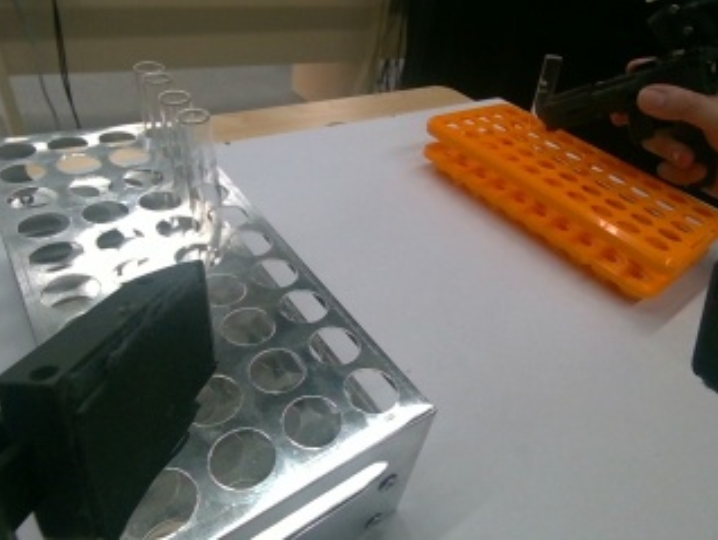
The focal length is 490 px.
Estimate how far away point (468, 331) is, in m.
0.31
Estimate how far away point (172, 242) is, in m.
0.21
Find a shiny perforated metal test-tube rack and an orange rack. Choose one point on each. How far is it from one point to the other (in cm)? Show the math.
Shiny perforated metal test-tube rack: pixel (290, 468), depth ≈ 14.3 cm
Orange rack: pixel (628, 227), depth ≈ 35.8 cm
Offset in the image plane ≈ 21.8 cm
Depth offset = 35.8 - 14.3 = 21.5 cm
Straight-line distance = √(offset in the image plane² + depth offset²) = √(21.8² + 21.5²) = 30.6 cm
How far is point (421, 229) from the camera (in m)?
0.39
